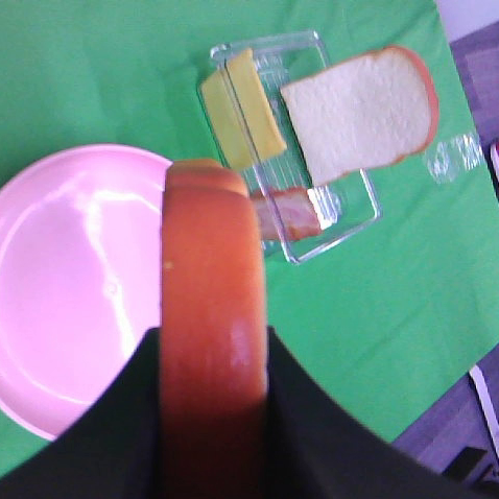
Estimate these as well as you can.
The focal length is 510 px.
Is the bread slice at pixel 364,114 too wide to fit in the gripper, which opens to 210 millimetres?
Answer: No
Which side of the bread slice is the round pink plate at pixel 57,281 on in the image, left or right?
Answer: Left
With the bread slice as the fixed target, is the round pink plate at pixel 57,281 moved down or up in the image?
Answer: Up
